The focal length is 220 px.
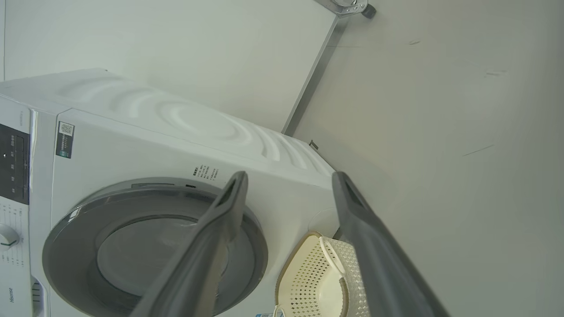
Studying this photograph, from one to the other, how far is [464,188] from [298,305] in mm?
541

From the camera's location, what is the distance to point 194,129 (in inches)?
21.49

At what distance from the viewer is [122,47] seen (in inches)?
31.77

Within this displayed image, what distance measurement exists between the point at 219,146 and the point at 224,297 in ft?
1.41

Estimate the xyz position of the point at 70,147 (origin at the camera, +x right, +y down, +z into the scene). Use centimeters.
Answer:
(-37.3, -5.0, 37.0)

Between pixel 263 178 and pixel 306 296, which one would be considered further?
pixel 306 296

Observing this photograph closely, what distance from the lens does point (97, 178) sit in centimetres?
40.8

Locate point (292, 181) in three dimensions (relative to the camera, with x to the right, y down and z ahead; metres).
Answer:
(0.027, 0.013, 0.529)

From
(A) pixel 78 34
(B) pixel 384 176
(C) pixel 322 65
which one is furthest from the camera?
(C) pixel 322 65

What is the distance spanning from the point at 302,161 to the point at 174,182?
37.8 cm

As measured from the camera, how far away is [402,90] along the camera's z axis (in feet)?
2.00

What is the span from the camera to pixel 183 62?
88.4 cm

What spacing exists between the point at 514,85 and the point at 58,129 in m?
0.81

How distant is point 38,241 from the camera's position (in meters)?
0.41

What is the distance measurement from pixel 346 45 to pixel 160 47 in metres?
0.78

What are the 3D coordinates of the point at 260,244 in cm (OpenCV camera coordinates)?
(-5.1, 17.1, 53.2)

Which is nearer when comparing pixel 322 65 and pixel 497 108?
pixel 497 108

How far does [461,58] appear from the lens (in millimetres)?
472

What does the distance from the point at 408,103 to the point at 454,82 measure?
0.12 m

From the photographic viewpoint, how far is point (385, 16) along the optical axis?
2.487ft

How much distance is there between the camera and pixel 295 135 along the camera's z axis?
119.9 centimetres

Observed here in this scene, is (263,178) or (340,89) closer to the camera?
(263,178)

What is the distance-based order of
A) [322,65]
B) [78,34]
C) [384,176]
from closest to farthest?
[384,176]
[78,34]
[322,65]
